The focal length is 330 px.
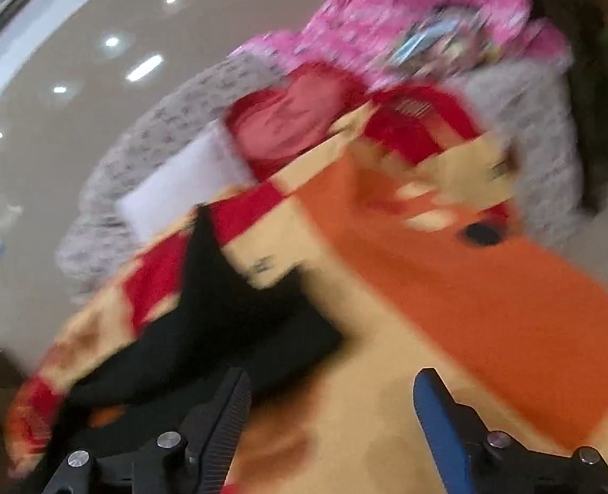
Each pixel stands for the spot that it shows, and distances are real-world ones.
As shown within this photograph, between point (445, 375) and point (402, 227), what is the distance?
0.125 meters

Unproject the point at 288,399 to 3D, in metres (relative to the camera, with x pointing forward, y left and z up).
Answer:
(0.176, 0.010, -0.088)

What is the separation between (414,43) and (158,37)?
1.058m

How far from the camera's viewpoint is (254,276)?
0.314 m

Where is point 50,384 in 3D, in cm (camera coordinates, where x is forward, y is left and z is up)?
(40.7, 45.1, -21.7)

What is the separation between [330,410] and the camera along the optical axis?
0.152 metres

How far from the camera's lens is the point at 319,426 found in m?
0.148

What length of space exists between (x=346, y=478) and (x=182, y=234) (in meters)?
0.362

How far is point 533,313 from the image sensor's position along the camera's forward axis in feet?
0.390

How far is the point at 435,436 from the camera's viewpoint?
79 mm

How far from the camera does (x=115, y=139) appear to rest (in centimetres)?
116.0

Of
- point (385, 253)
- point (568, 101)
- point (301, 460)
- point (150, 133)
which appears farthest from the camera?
point (150, 133)

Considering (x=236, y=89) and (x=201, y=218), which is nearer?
(x=201, y=218)

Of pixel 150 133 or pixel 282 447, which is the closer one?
pixel 282 447

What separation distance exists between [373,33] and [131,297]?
110.7 centimetres

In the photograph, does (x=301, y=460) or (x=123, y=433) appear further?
(x=123, y=433)

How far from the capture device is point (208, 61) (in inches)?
45.60

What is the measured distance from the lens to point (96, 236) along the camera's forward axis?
986 millimetres

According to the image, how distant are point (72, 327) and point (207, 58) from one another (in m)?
1.121

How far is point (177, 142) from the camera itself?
978mm

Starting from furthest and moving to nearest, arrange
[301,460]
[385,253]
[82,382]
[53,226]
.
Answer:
[53,226]
[82,382]
[385,253]
[301,460]

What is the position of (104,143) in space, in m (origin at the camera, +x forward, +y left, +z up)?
(1.153, 0.840, 0.460)

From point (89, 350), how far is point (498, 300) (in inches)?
19.49
